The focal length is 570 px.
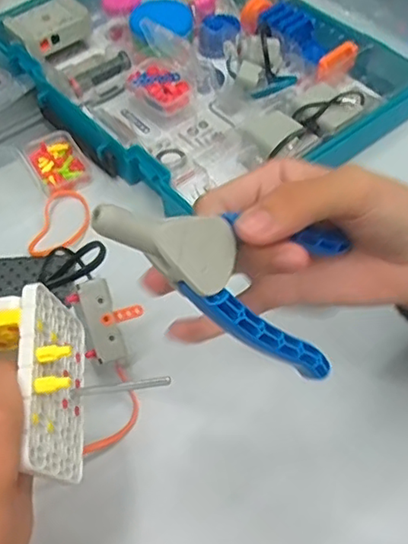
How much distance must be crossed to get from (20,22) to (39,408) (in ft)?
1.598

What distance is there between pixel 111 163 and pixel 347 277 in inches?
10.61

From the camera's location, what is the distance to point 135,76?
544 millimetres

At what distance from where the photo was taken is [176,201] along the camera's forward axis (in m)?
0.444

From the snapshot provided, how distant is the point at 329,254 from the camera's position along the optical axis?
277 mm

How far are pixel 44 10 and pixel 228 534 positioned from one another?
1.728 ft

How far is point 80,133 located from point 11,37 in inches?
5.29

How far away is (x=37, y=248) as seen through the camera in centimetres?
45.9

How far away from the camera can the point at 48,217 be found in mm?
480

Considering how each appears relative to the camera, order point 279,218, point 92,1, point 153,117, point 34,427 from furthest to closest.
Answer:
point 92,1 > point 153,117 > point 279,218 > point 34,427

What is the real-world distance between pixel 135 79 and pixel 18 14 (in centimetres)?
15.6

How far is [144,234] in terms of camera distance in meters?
0.211

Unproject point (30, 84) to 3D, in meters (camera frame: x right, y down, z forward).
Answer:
(-0.166, -0.179, 0.558)

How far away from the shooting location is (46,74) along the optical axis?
54.0 cm

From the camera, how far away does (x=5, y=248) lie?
46.1 cm

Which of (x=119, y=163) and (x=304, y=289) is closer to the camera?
(x=304, y=289)

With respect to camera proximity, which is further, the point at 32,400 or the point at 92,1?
the point at 92,1

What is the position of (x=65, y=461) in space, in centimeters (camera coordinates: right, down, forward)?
(-5.6, 7.7, 22.5)

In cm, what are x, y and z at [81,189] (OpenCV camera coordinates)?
(-10.6, -7.0, 49.7)

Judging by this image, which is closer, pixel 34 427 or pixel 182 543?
pixel 34 427

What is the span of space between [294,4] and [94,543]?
50.9 cm

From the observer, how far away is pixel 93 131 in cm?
50.3

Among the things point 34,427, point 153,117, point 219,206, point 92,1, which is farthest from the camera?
point 92,1
